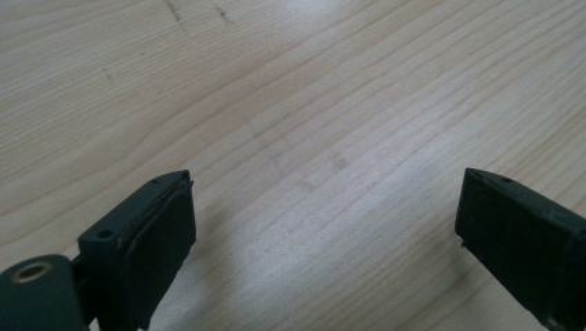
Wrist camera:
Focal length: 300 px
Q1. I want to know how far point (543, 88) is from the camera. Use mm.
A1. 128

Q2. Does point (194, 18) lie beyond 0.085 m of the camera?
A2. Yep.

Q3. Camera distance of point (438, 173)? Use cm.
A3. 11.9

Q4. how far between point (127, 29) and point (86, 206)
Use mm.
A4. 97

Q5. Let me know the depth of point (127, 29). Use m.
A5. 0.159

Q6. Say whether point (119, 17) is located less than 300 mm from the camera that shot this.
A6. Yep.

